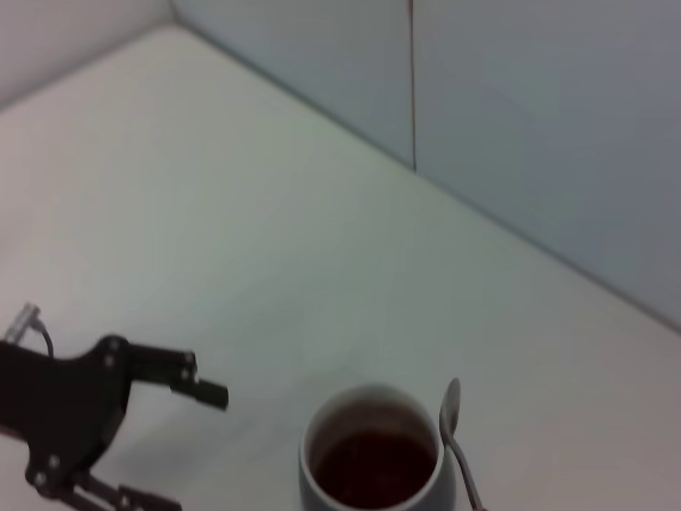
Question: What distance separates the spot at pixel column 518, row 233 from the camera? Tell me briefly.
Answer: About 59.3 cm from the camera.

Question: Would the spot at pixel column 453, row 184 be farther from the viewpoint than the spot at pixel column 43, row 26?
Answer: No

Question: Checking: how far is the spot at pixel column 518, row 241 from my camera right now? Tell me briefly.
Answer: Depth: 59.6 cm.

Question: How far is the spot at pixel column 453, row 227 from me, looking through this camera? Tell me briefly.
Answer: About 61.7 cm from the camera.

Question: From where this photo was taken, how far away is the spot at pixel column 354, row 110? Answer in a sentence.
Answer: I'd estimate 67.0 cm.

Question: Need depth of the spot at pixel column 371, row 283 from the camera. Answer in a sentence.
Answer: It's roughly 58.5 cm from the lens.

